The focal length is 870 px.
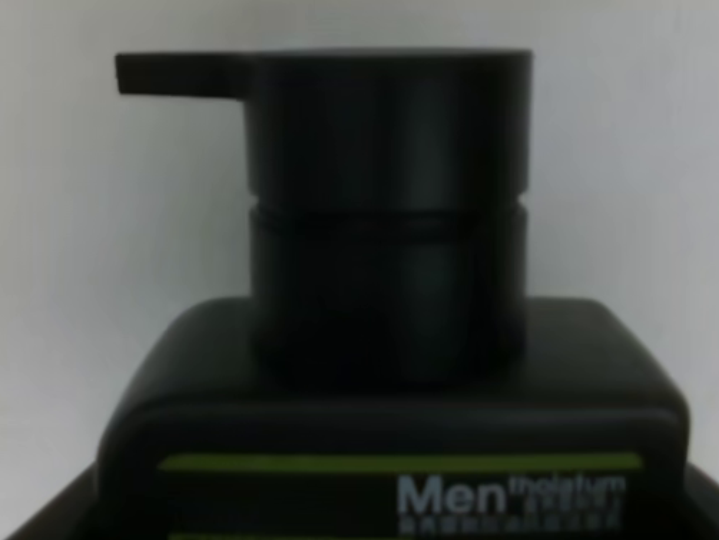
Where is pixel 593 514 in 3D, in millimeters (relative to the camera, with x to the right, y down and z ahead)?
(25, 26, 93)

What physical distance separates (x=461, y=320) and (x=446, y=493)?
18 mm

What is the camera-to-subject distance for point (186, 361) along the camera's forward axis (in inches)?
4.00

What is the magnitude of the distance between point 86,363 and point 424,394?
8.7 centimetres

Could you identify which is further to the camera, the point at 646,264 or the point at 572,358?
the point at 646,264

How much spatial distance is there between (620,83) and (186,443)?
9.5cm

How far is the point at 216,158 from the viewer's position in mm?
147

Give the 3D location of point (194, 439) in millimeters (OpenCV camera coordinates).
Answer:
(-17, 18, 92)

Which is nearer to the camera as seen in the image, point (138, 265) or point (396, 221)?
point (396, 221)

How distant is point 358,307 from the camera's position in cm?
9.3

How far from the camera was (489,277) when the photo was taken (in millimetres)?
95

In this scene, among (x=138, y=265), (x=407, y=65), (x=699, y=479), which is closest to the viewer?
(x=407, y=65)

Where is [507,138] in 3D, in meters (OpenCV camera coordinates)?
(0.016, -0.014, 0.093)

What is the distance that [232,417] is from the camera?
0.092 meters

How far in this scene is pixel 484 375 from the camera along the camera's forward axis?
0.315ft

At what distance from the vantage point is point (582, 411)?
91 mm

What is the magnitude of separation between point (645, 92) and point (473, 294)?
0.228 feet

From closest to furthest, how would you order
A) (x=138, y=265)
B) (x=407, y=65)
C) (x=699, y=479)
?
(x=407, y=65) < (x=699, y=479) < (x=138, y=265)

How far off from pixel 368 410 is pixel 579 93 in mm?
78

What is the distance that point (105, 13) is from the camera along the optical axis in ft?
0.455

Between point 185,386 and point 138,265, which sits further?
point 138,265

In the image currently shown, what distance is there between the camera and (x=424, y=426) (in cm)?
9.1
